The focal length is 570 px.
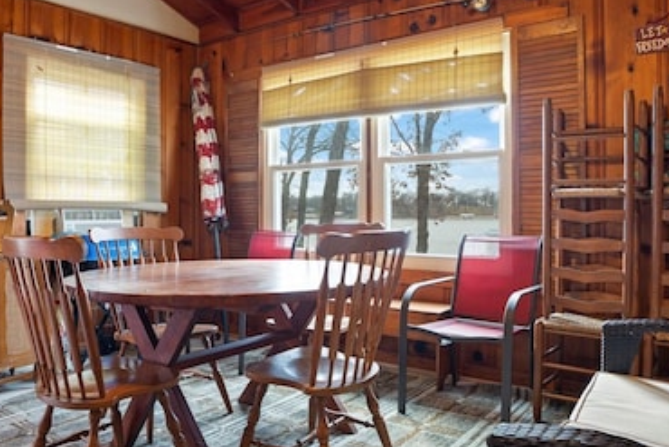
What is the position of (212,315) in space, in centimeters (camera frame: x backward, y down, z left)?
(-432, 70, 94)

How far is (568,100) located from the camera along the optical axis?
3.30 m

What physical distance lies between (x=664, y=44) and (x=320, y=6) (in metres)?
2.22

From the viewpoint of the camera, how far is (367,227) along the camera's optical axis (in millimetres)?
3148

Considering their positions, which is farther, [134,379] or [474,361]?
[474,361]

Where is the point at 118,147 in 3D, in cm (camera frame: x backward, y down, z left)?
(-419, -57, 163)

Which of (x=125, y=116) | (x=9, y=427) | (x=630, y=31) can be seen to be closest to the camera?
(x=9, y=427)

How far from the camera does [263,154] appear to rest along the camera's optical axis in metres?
4.50

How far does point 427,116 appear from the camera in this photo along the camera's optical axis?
388 cm

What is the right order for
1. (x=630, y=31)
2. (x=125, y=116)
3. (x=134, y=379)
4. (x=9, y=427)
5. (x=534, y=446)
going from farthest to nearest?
(x=125, y=116) > (x=630, y=31) > (x=9, y=427) > (x=134, y=379) > (x=534, y=446)

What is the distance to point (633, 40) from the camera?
3137 mm

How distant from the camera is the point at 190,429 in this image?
209 cm

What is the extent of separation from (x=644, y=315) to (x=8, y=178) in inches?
149

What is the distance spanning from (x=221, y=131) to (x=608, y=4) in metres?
2.87

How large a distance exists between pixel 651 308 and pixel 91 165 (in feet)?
11.7

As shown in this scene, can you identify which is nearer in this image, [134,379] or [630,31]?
[134,379]

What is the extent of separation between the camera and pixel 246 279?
88.8 inches

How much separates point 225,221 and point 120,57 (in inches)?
58.5

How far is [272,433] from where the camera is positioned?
8.73 ft

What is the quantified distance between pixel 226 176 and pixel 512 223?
2.31 meters

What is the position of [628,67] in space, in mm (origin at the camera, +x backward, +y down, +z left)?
(-3154, -822, -1538)

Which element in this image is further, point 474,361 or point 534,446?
point 474,361

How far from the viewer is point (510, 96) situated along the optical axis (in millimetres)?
3469
